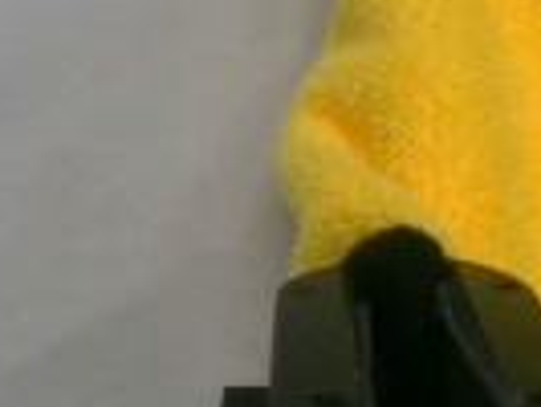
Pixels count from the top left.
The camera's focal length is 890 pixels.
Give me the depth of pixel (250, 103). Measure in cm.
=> 16.1 cm
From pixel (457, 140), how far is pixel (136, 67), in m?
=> 0.062 m
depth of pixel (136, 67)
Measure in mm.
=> 164 mm
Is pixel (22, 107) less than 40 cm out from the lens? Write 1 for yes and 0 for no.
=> 1
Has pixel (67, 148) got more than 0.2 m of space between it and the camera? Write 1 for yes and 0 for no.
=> 0
